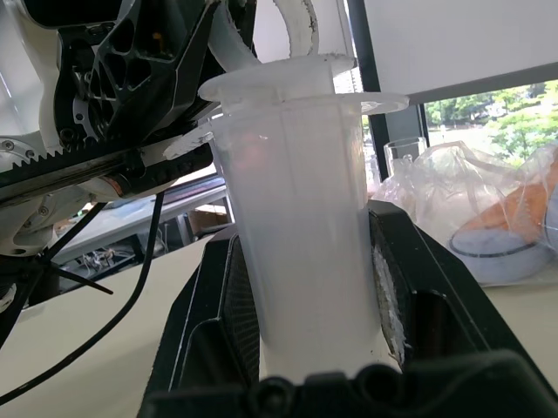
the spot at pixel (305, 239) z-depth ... 7.5 cm.
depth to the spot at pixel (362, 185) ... 7.8 cm.
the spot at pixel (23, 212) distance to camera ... 19.2 cm.
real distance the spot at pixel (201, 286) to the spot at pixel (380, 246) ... 3.9 cm.
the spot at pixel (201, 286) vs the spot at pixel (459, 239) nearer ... The spot at pixel (201, 286).
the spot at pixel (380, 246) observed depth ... 7.6 cm.
